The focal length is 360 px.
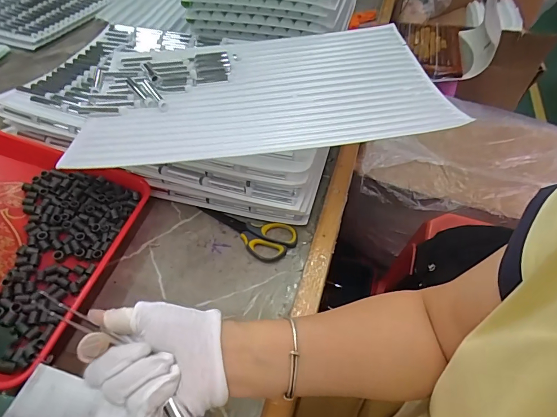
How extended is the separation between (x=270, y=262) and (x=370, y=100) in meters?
0.27

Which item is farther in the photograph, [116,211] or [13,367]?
[116,211]

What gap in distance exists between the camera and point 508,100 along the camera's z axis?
147.1 centimetres

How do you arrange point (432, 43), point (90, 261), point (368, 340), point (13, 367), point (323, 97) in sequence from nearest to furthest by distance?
point (368, 340)
point (13, 367)
point (90, 261)
point (323, 97)
point (432, 43)

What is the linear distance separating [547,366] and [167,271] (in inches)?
16.02

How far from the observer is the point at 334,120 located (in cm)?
47.8

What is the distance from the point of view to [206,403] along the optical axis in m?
0.27

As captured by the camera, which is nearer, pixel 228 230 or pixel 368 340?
pixel 368 340

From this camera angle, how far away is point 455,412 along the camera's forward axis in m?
0.23

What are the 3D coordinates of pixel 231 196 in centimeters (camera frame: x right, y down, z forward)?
(-6.4, -1.6, 49.6)

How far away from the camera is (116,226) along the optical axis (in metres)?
0.50

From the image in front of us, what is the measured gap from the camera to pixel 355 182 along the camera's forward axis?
34.55 inches

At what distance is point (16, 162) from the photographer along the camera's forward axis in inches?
21.17

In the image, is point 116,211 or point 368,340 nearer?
point 368,340

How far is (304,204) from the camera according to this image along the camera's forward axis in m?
0.49

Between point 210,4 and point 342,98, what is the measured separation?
1.278 feet

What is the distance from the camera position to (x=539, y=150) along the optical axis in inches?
35.93

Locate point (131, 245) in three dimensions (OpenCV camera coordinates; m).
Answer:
(-0.205, 0.051, 0.501)

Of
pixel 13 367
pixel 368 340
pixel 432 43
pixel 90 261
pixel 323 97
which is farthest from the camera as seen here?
pixel 432 43

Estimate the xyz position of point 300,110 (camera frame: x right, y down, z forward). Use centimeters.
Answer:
(3.0, -13.8, 50.5)

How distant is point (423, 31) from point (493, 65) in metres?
0.28

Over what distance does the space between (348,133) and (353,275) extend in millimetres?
782

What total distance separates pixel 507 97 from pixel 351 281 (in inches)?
39.87
